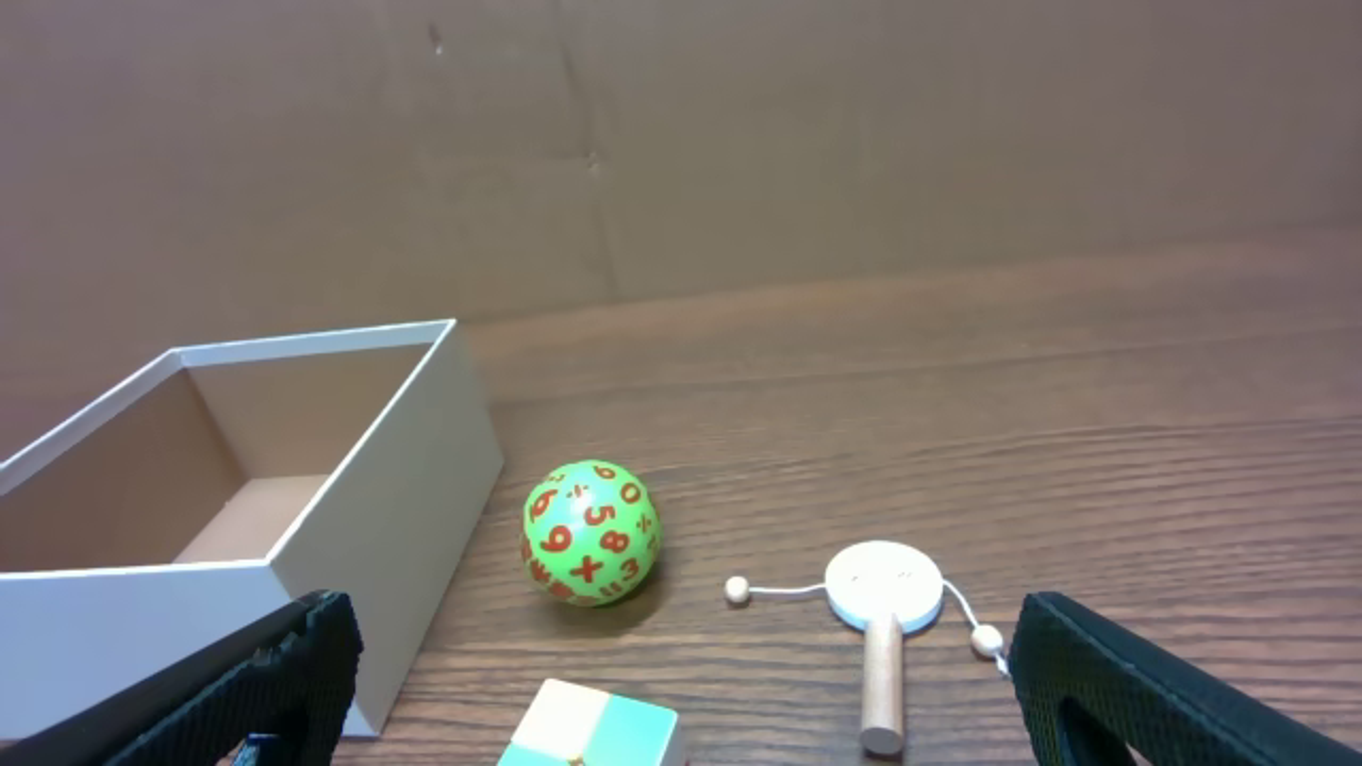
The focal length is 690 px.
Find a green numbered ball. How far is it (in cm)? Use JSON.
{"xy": [592, 524], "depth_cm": 29.7}
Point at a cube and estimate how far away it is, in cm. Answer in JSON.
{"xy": [588, 726], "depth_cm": 22.2}
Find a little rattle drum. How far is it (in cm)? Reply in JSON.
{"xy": [882, 584], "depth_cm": 30.5}
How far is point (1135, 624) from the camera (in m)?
0.28
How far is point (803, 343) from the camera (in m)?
0.52
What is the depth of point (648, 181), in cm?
57.4
